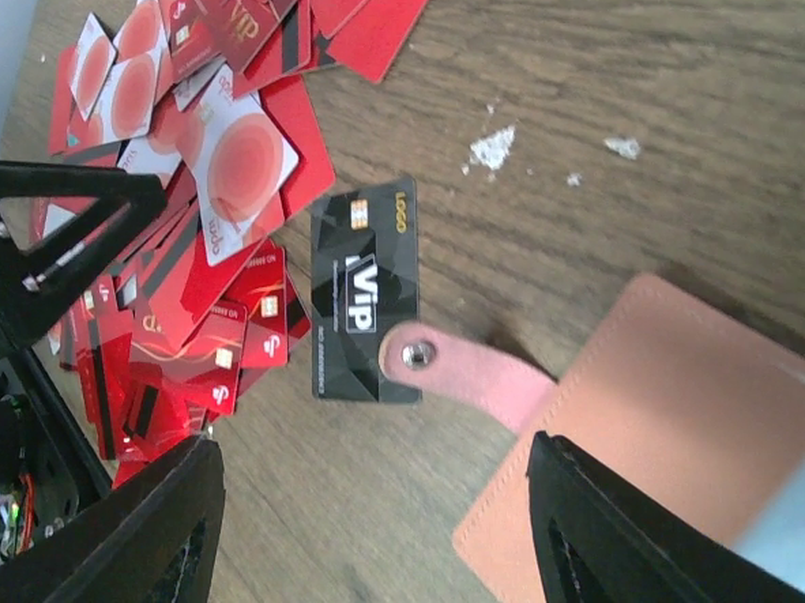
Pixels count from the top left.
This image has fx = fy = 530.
Question: With 12 o'clock as straight ahead, which is closer to the direction of the pink-white card at 94,52 for a viewer at the camera looking where it looks: 3 o'clock or 9 o'clock?
A: 9 o'clock
B: 3 o'clock
Answer: A: 9 o'clock

Question: Because of the red credit card at 258,289, which side of the frame is the risky lane, left or right?
A: right
B: left
Answer: B: left

Question: Imagine looking back at the camera from the far side of the scene. Would the red credit card at 258,289 be on your left or right compared to the pink-white card at 94,52?
A: left
B: right
Answer: A: left

Question: If a depth map placed the pink-white card at 94,52 at the distance where the red credit card at 258,289 really is, would the mapped distance for the pink-white card at 94,52 be too low or too high?
A: too high
B: too low
Answer: B: too low

Question: To touch the pink-white card at 94,52, would the camera have to travel farther than the red credit card at 258,289 is from it?
A: no
B: yes
Answer: B: yes

